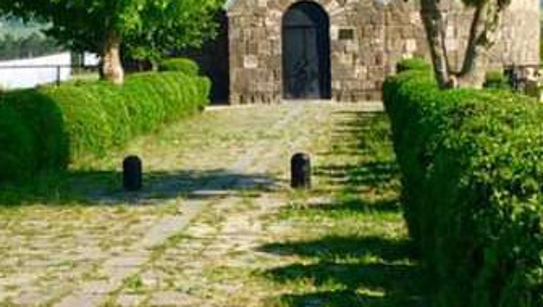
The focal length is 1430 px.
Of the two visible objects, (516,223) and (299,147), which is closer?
(516,223)

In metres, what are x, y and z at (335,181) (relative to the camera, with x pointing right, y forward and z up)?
(0.88, 19.77, -0.39)

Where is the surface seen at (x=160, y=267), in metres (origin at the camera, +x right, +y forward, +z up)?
(-0.96, 12.40, -0.99)

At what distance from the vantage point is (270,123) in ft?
110

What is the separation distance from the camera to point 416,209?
1179 cm

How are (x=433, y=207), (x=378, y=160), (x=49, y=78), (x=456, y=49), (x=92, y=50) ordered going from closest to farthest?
(x=433, y=207) → (x=378, y=160) → (x=92, y=50) → (x=456, y=49) → (x=49, y=78)

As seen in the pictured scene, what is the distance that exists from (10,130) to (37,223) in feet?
13.5

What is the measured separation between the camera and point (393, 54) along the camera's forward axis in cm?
4282

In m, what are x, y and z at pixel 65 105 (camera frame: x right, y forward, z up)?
(-3.30, 22.94, 0.76)

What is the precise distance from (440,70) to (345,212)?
4.04 metres

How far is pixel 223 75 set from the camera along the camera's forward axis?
144ft

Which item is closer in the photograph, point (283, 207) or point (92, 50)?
point (283, 207)

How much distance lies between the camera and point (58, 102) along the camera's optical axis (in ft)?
74.5

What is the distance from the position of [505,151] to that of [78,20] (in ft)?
74.2

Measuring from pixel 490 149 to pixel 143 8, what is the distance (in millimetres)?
22112

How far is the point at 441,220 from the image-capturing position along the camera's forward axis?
26.7ft

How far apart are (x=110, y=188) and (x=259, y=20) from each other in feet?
77.7

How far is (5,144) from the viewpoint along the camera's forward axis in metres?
19.4

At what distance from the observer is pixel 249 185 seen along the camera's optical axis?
19838 mm

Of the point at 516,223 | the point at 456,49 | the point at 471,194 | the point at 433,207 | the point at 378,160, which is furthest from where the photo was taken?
the point at 456,49

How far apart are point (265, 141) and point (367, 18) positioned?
15.5m

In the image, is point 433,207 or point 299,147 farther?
point 299,147

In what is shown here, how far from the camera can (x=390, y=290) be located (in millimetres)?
10770
